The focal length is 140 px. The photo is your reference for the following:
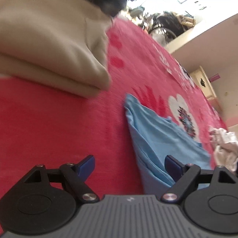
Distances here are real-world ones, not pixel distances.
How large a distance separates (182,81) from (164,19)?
5.499 ft

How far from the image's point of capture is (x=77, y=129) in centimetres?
18.3

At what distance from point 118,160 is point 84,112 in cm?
9.0

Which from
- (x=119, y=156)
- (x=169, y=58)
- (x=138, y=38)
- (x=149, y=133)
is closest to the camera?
(x=119, y=156)

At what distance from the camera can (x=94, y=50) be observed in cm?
21.3

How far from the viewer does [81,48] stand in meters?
0.172

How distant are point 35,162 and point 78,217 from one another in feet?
0.383

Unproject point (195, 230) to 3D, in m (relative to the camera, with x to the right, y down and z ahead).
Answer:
(0.028, 0.042, 0.032)

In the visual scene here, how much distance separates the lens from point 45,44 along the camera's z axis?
5.20 inches

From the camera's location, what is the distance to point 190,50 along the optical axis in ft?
4.861

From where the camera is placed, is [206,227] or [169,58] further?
[169,58]

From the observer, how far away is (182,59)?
1619 mm

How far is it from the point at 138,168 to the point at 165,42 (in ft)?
6.607

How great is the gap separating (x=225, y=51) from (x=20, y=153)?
226.2cm

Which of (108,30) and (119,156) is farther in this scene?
(108,30)

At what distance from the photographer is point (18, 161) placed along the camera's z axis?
116 mm

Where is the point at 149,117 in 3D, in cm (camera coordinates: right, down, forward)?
(6.6, -0.3, 28.6)

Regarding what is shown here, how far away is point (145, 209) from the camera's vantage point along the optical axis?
0.160 ft

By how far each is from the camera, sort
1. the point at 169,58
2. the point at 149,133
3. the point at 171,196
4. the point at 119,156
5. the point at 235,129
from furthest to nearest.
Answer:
the point at 235,129 > the point at 169,58 > the point at 149,133 > the point at 119,156 > the point at 171,196

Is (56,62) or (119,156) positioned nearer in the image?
(56,62)

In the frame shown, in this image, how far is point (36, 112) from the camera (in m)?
0.153

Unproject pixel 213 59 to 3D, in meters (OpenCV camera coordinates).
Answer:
(1.350, -0.882, 1.486)

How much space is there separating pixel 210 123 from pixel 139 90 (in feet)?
2.272
